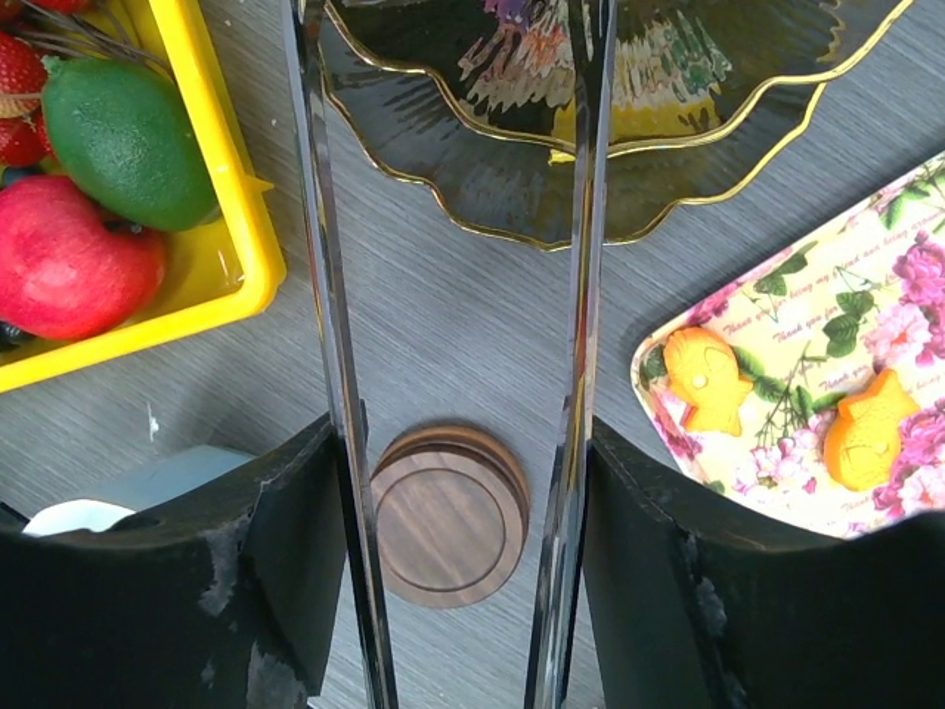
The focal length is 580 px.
Is the yellow crate near (225, 276) less or more of a hazard to an arm working on the right side of the view than to one on the left?
A) less
B) more
Answer:
A
In normalised coordinates running from -1 at the left edge to +1 at the right edge, is the flowered tray near (845, 306)'s horizontal coordinate positive or negative?
A) positive
B) negative
Answer:
A
